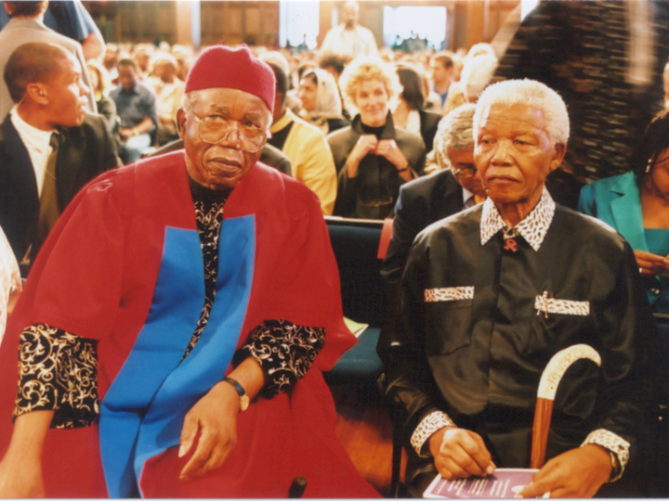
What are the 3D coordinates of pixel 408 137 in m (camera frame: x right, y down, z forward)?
(0.27, -0.41, 2.26)

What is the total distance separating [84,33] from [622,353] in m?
1.92

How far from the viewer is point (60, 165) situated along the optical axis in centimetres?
208

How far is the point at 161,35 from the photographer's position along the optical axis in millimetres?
2056

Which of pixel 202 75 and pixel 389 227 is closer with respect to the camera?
pixel 202 75

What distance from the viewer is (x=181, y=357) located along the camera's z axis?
1742 millimetres

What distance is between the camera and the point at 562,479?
64.6 inches

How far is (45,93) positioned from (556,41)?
1.66m

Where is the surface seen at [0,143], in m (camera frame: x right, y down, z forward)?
(-1.10, -0.35, 2.07)

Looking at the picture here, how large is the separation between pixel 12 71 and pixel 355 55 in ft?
3.71

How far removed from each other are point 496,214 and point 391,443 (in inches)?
31.6

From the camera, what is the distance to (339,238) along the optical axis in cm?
213

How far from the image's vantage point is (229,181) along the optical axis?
1.75 m

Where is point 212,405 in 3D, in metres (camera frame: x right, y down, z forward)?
(-0.32, 0.41, 1.66)

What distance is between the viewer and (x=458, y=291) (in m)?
1.80

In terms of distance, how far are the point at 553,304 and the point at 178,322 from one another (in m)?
1.03

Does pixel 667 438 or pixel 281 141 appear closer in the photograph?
pixel 667 438

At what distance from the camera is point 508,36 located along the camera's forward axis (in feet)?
6.44

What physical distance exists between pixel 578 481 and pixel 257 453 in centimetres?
86

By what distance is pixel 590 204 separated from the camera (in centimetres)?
194
